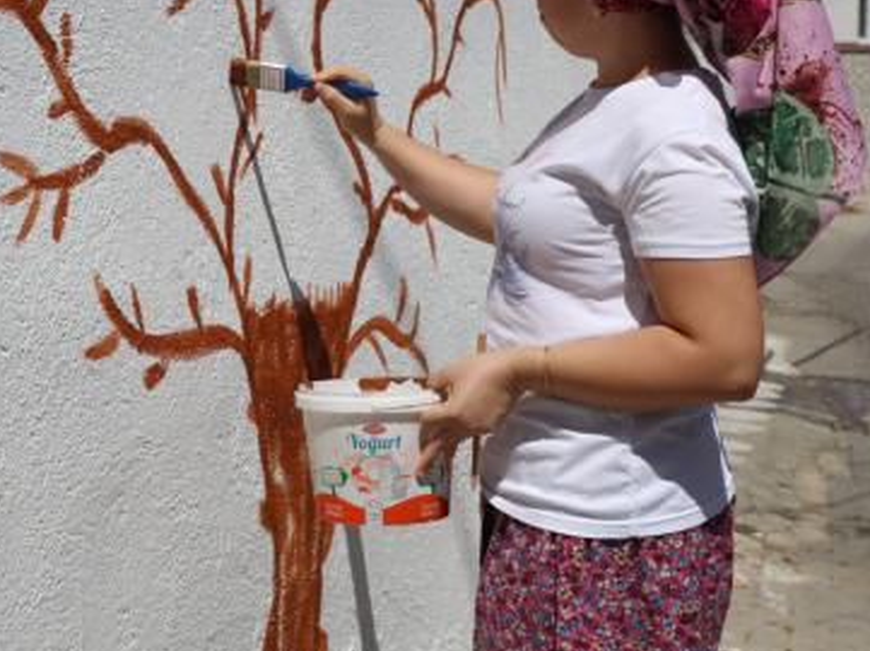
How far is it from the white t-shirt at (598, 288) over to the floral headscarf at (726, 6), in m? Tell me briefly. Roughly 0.40 m.
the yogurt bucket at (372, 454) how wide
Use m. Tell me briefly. Somewhere near 0.21 m.
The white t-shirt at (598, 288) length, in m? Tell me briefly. Somewhere around 0.59 m.
